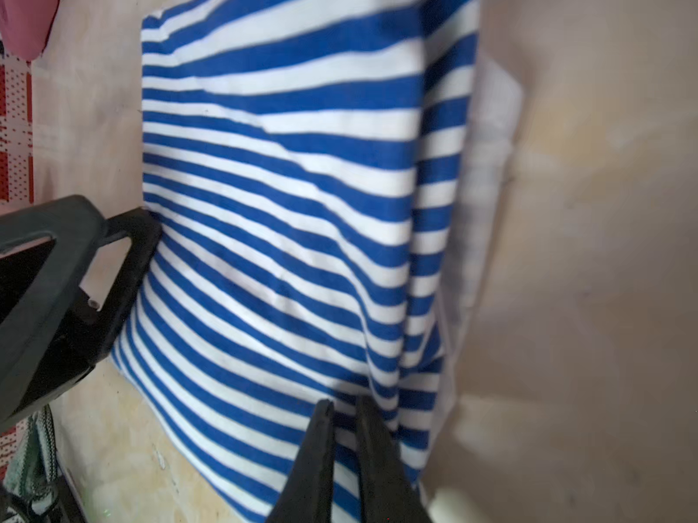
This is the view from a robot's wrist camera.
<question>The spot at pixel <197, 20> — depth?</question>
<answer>approximately 10.6 cm</answer>
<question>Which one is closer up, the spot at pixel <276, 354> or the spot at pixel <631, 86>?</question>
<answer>the spot at pixel <631, 86></answer>
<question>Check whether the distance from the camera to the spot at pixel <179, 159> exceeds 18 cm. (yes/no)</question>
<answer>no</answer>
